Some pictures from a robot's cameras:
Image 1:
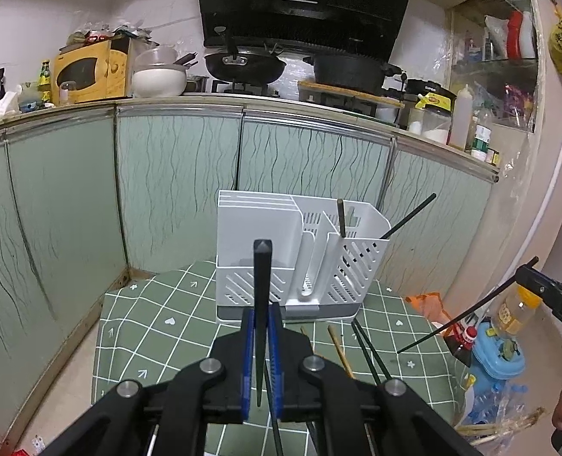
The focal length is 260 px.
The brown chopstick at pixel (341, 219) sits 30.3 cm from the camera.
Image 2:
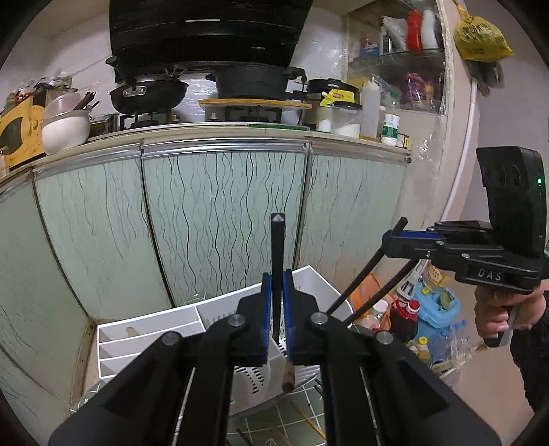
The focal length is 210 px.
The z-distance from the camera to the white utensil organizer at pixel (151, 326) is 14.6 cm.
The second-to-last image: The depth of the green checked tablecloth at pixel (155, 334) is 32.4 cm.
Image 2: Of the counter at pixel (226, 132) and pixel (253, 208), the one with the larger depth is pixel (253, 208).
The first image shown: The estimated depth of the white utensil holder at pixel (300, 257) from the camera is 34.8 cm.
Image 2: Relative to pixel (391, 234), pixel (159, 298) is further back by 49.2 cm.
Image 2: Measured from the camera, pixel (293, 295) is 9.6 cm away.
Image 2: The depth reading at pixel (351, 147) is 57.4 cm.
